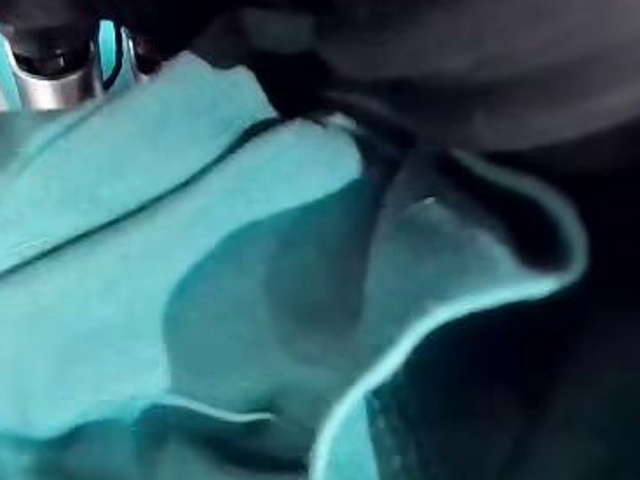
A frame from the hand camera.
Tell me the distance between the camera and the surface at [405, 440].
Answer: 67 mm
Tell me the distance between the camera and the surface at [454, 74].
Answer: 86 mm
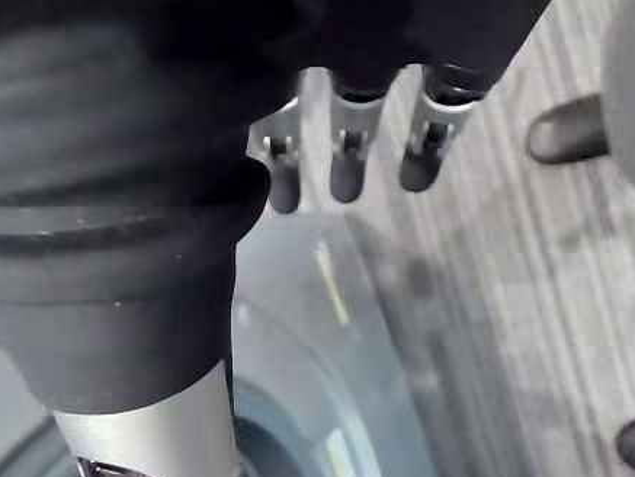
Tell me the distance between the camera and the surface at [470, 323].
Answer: 601 mm
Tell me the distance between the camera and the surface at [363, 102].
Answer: 135 mm
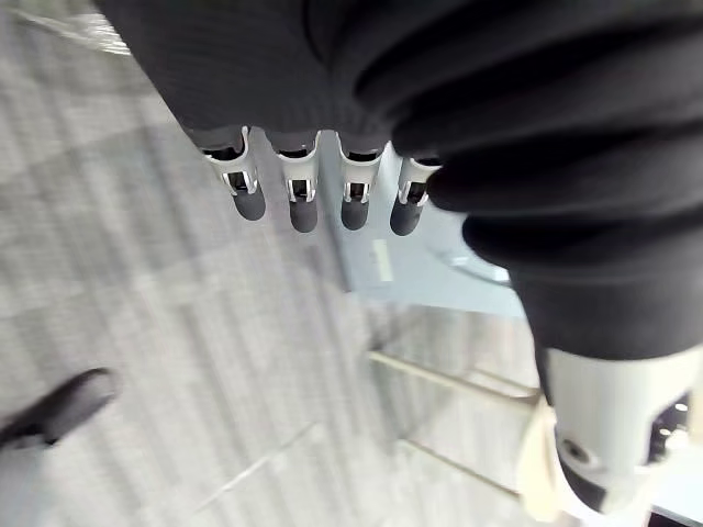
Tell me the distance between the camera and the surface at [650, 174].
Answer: 60 mm
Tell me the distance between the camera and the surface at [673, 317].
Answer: 84 mm
